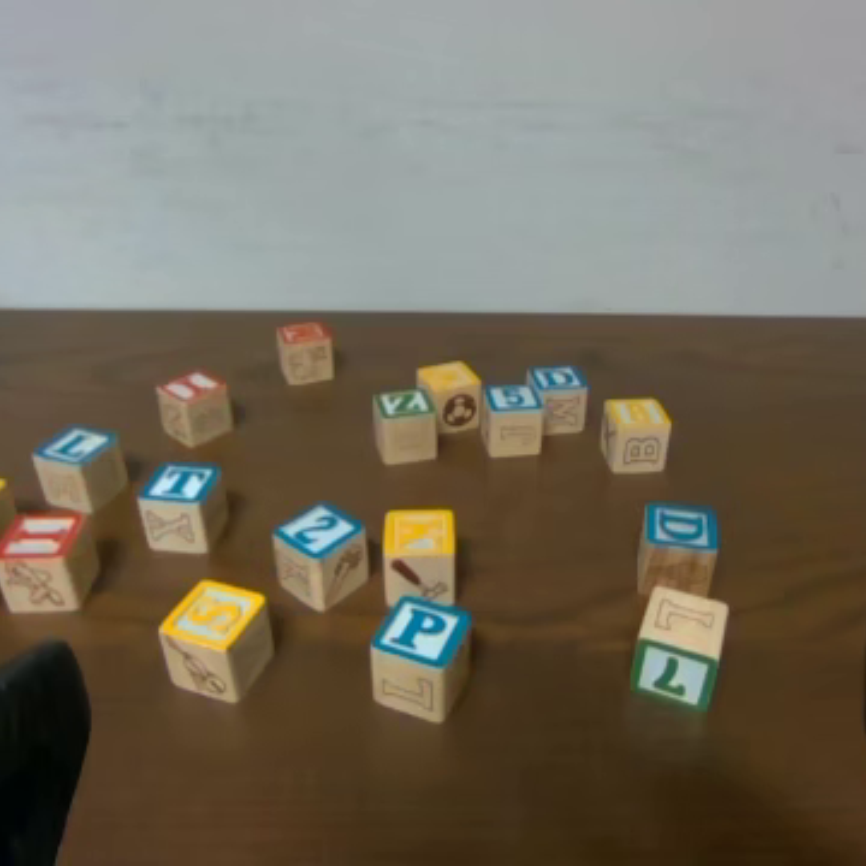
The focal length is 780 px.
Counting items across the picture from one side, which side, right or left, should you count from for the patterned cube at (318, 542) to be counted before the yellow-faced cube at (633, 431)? Left
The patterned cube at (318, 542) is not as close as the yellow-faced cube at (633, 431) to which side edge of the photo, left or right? Right
